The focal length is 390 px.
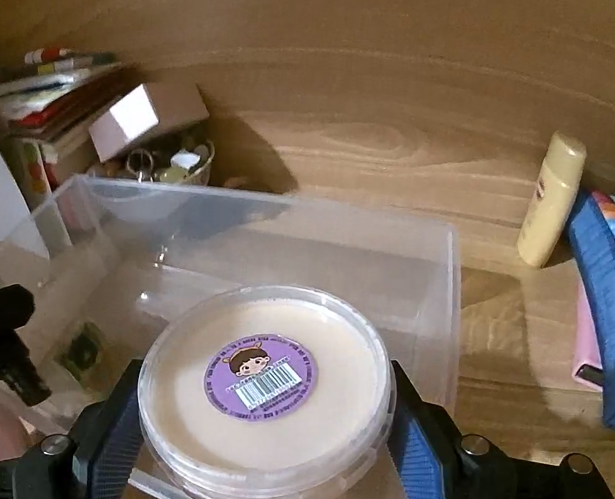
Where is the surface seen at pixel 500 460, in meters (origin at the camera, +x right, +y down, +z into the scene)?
(0.042, 0.043, 0.066)

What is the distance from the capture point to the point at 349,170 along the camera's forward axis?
321 mm

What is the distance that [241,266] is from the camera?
25.9 cm

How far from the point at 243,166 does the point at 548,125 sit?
0.857ft

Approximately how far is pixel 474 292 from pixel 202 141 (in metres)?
0.243

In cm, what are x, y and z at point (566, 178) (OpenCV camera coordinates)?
(17.2, -4.8, 21.4)

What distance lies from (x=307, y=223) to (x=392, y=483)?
14.4cm

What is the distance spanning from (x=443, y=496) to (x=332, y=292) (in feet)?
0.628

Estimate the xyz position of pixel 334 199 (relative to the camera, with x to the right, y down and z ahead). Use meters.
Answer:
(0.024, -0.044, 0.342)

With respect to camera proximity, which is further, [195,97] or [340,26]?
[195,97]

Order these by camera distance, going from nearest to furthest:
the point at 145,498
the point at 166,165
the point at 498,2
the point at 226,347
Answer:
the point at 226,347, the point at 145,498, the point at 498,2, the point at 166,165

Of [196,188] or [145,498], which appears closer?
[145,498]

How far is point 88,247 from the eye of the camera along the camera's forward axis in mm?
264

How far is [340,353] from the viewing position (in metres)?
0.100

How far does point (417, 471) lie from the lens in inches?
3.01

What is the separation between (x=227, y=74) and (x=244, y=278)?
0.548 feet

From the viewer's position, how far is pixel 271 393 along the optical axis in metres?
0.091

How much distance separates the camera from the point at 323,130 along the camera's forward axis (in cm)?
30.5

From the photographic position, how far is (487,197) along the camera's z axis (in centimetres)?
30.0

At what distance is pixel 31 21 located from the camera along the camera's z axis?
0.907 ft

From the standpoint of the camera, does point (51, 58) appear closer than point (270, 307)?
No

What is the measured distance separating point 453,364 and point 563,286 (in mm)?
193

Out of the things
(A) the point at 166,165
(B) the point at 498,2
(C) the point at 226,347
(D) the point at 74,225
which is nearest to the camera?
(C) the point at 226,347
